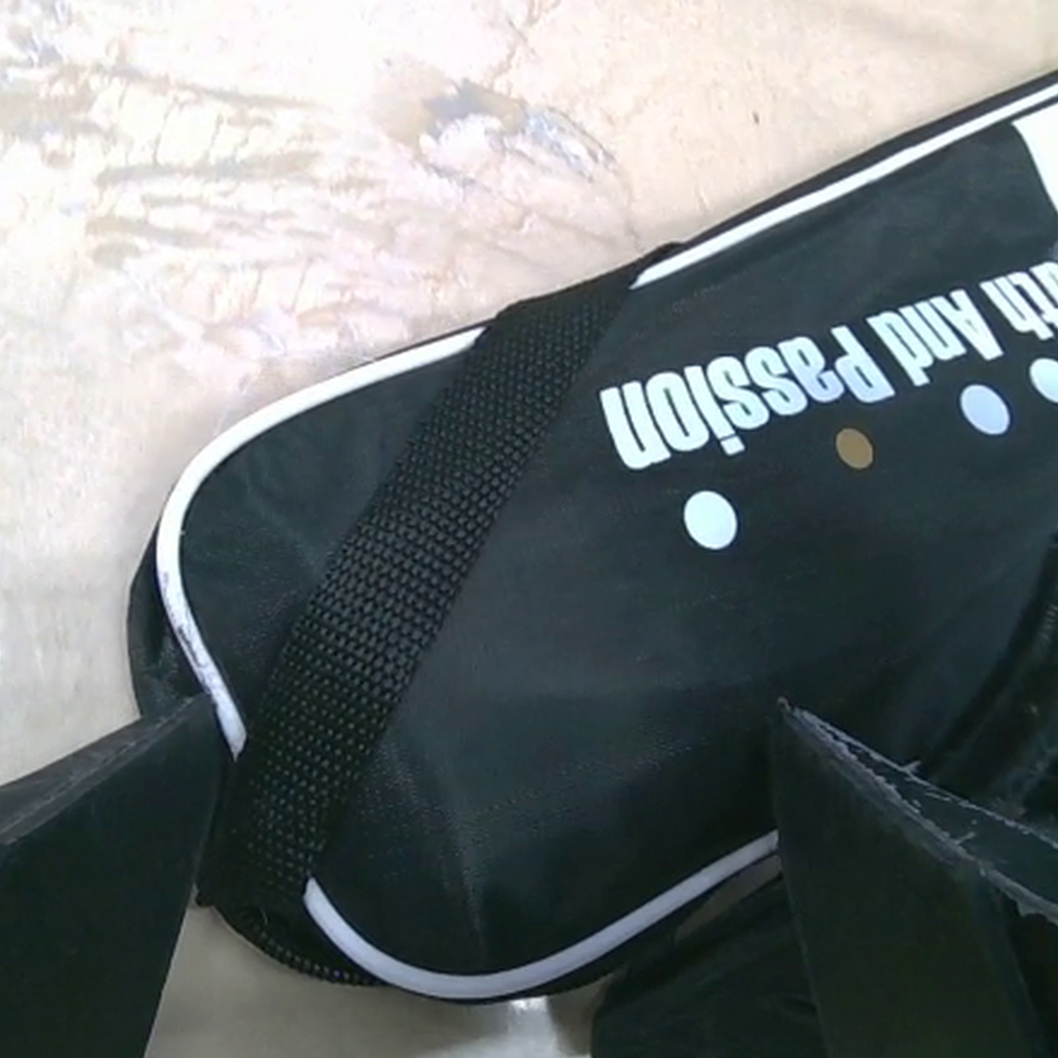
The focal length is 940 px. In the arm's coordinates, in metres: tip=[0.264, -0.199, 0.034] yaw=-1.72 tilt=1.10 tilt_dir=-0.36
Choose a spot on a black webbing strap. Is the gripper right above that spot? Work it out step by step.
Black webbing strap: at (396, 582)
Where the gripper would land: (491, 741)
Error right in the image ≈ -0.017 m
Error up in the image ≈ 0.025 m
Image right, in the arm's axes = (cos(yaw), sin(yaw)) = (cos(-1.72), sin(-1.72)) = (-0.149, -0.989)
Image up, in the arm's axes = (-sin(yaw), cos(yaw)) = (0.989, -0.149)
Move = error right × image right + error up × image up = -0.017 × (-0.149, -0.989) + 0.025 × (0.989, -0.149) = (0.027, 0.013) m
Target = tip + move = (0.264, -0.199) + (0.027, 0.013) = (0.291, -0.186) m
Distance to move = √(0.027² + 0.013²) = 0.030 m
Lined up (within 0.02 m)? 0.030 ≥ 0.02, so no
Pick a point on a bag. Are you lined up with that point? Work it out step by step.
Bag: at (721, 582)
Where the gripper would land: (491, 741)
Error right in the image ≈ 0.040 m
Error up in the image ≈ 0.028 m
Image right, in the arm's axes = (cos(yaw), sin(yaw)) = (cos(-1.72), sin(-1.72)) = (-0.149, -0.989)
Image up, in the arm's axes = (-sin(yaw), cos(yaw)) = (0.989, -0.149)
Move = error right × image right + error up × image up = 0.040 × (-0.149, -0.989) + 0.028 × (0.989, -0.149) = (0.022, -0.044) m
Target = tip + move = (0.264, -0.199) + (0.022, -0.044) = (0.286, -0.243) m
Distance to move = √(0.022² + (-0.044)²) = 0.049 m
Lined up (within 0.02 m)? 0.049 ≥ 0.02, so no
